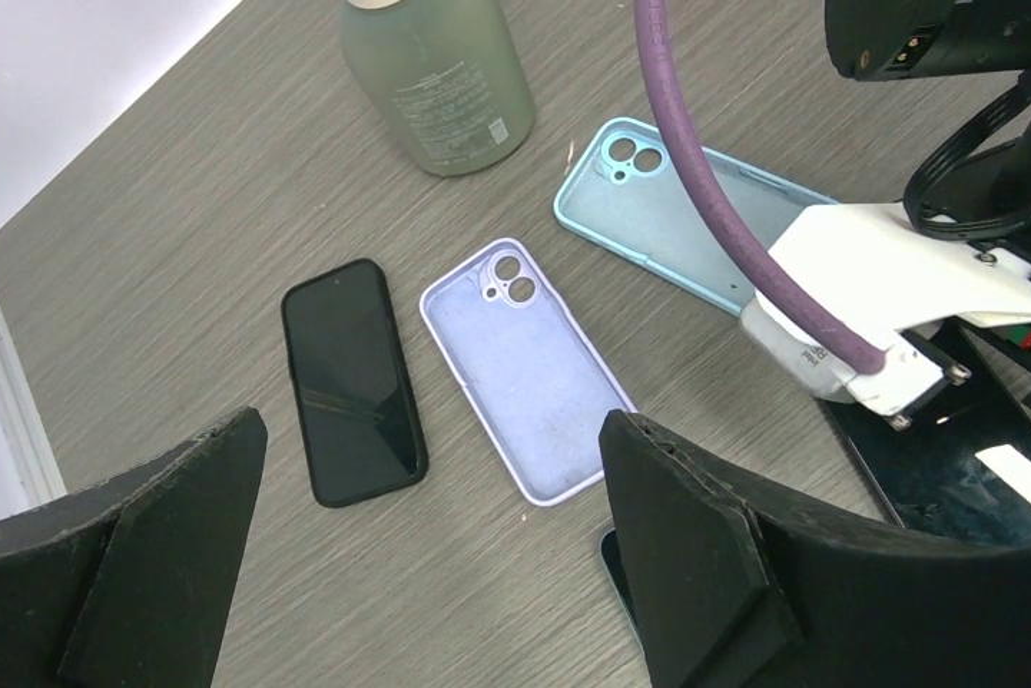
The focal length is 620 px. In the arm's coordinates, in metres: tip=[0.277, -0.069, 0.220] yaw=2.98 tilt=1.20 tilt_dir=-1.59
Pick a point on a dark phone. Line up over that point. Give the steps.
Dark phone: at (945, 495)
Going straight down, the gripper lands at: (574, 487)
Gap right in the image ≈ 0.165 m
Gap up in the image ≈ -0.007 m
Image right, in the arm's axes = (cos(yaw), sin(yaw)) = (cos(2.98), sin(2.98)) = (-0.987, 0.161)
Image up, in the arm's axes = (-sin(yaw), cos(yaw)) = (-0.161, -0.987)
Move = gap right · image right + gap up · image up = 0.165 · (-0.987, 0.161) + (-0.007) · (-0.161, -0.987) = (-0.162, 0.033) m
Target = tip + move = (0.277, -0.069) + (-0.162, 0.033) = (0.115, -0.036) m
Length of the move = √((-0.162)² + 0.033²) = 0.165 m
Lined up before the move (within 0.02 m)? 0.165 ≥ 0.02, so no
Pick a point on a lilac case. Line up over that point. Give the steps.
Lilac case: at (531, 373)
Going straight down, the gripper lands at: (574, 487)
Gap right in the image ≈ -0.022 m
Gap up in the image ≈ 0.065 m
Image right, in the arm's axes = (cos(yaw), sin(yaw)) = (cos(2.98), sin(2.98)) = (-0.987, 0.161)
Image up, in the arm's axes = (-sin(yaw), cos(yaw)) = (-0.161, -0.987)
Move = gap right · image right + gap up · image up = -0.022 · (-0.987, 0.161) + 0.065 · (-0.161, -0.987) = (0.011, -0.068) m
Target = tip + move = (0.277, -0.069) + (0.011, -0.068) = (0.288, -0.137) m
Length of the move = √(0.011² + (-0.068)²) = 0.069 m
Lined up before the move (within 0.02 m)? 0.069 ≥ 0.02, so no
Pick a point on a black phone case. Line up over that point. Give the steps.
Black phone case: at (362, 261)
Going straight down, the gripper lands at: (574, 487)
Gap right in the image ≈ -0.129 m
Gap up in the image ≈ 0.148 m
Image right, in the arm's axes = (cos(yaw), sin(yaw)) = (cos(2.98), sin(2.98)) = (-0.987, 0.161)
Image up, in the arm's axes = (-sin(yaw), cos(yaw)) = (-0.161, -0.987)
Move = gap right · image right + gap up · image up = -0.129 · (-0.987, 0.161) + 0.148 · (-0.161, -0.987) = (0.103, -0.167) m
Target = tip + move = (0.277, -0.069) + (0.103, -0.167) = (0.380, -0.236) m
Length of the move = √(0.103² + (-0.167)²) = 0.196 m
Lined up before the move (within 0.02 m)? 0.196 ≥ 0.02, so no
